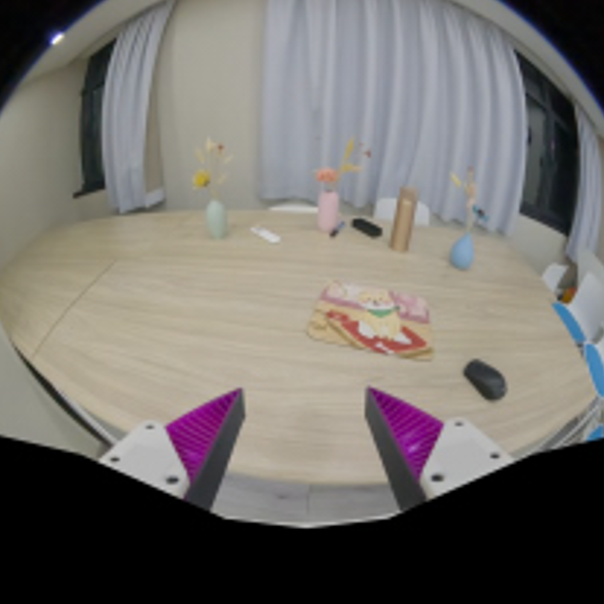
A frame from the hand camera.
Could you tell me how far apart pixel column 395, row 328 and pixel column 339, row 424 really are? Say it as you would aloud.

Twenty-five centimetres.

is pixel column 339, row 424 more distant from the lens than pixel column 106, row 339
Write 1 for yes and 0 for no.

0

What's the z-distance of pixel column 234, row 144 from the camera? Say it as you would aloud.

One hundred twenty-four centimetres.

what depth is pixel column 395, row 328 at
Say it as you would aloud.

Fifty-one centimetres.

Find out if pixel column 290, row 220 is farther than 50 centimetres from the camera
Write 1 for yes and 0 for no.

1

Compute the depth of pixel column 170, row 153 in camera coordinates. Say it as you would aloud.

One hundred twenty-five centimetres.

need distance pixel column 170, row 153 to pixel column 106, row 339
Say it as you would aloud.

One hundred thirty-seven centimetres.

